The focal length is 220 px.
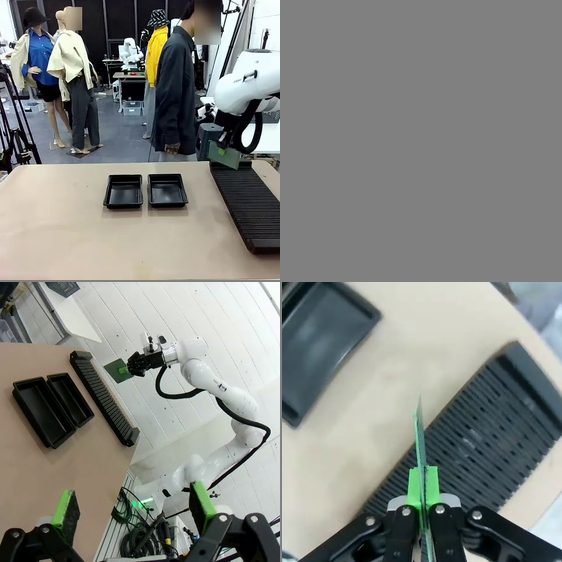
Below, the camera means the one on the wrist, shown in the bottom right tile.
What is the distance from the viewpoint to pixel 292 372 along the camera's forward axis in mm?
275

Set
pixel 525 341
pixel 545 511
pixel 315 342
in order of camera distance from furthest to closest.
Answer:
pixel 545 511, pixel 525 341, pixel 315 342

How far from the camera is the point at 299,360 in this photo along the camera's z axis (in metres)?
0.27

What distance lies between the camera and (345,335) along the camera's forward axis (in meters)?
0.27

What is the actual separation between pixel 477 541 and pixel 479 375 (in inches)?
9.18

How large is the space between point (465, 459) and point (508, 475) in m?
0.08

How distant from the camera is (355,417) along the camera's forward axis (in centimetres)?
29.9

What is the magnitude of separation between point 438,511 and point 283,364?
0.29 meters

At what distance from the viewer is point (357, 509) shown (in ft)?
1.06

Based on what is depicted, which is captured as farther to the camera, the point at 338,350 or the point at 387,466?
the point at 387,466

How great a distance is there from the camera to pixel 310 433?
29.6cm

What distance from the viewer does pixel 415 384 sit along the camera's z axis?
29.9 cm

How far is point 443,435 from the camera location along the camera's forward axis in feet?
0.97

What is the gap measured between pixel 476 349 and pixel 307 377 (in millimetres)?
239

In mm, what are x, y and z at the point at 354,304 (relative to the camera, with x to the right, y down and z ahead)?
(-94, -159, 266)

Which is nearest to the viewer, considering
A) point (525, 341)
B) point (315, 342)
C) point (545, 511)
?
point (315, 342)

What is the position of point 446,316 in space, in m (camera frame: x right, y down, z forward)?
(0.032, -0.145, 0.284)

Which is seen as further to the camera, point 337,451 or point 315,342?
point 337,451

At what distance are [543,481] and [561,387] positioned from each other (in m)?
0.17

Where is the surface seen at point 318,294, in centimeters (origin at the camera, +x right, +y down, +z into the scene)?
(-15.0, -17.9, 25.8)

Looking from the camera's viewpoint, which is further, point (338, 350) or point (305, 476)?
point (305, 476)

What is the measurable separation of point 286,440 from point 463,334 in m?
0.30

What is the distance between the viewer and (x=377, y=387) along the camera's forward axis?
29.5cm
